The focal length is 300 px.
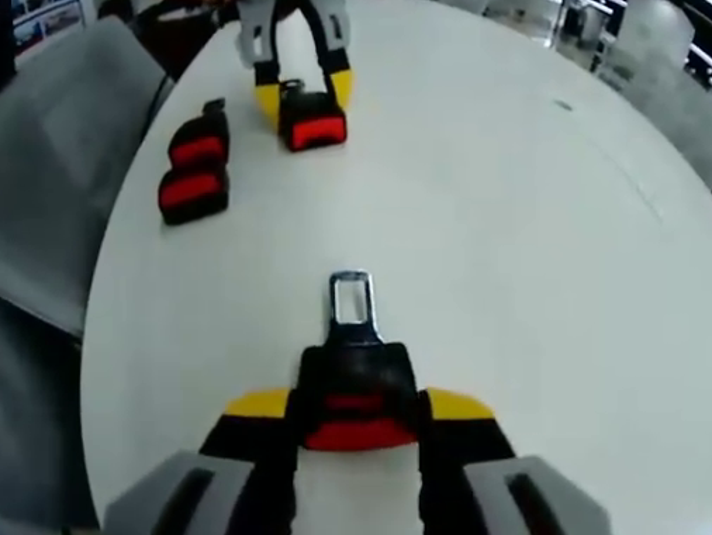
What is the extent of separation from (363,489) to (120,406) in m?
0.142

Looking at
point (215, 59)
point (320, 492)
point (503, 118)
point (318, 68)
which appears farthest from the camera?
point (215, 59)

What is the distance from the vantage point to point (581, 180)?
23.7 centimetres

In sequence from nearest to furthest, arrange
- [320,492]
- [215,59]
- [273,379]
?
1. [320,492]
2. [273,379]
3. [215,59]

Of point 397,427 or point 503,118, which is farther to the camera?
point 503,118

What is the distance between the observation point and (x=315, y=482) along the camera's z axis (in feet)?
0.362

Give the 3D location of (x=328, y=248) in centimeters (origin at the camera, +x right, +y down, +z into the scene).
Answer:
(-1.7, -1.2, 18.1)

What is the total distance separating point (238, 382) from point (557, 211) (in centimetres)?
26.4

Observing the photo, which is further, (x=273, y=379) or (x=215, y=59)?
(x=215, y=59)

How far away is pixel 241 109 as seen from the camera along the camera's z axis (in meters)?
0.284

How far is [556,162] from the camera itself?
0.249m

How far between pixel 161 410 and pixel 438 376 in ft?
0.487

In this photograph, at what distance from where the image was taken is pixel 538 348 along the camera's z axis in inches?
5.75

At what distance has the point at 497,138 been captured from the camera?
262mm

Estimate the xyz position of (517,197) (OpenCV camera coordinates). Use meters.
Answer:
(0.131, -0.056, 0.213)

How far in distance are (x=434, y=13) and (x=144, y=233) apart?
1205 mm

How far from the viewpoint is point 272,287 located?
6.50 inches

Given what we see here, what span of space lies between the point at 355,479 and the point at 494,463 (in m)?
0.081

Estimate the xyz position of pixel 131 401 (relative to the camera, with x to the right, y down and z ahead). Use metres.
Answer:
(-0.127, 0.078, 0.121)

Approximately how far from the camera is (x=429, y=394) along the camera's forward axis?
0.103 m

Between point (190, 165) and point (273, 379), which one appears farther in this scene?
point (190, 165)

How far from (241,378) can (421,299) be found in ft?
0.347

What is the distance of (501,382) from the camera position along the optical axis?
137 mm
